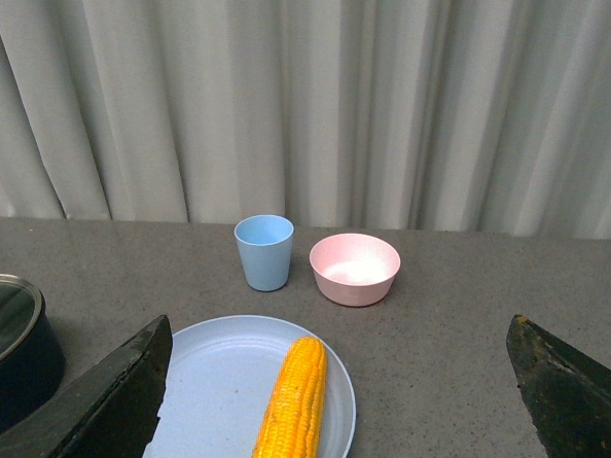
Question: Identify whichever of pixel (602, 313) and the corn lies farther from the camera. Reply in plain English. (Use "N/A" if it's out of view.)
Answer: Between pixel (602, 313) and the corn, the object deeper in the scene is pixel (602, 313).

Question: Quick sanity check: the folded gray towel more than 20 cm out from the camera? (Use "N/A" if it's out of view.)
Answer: N/A

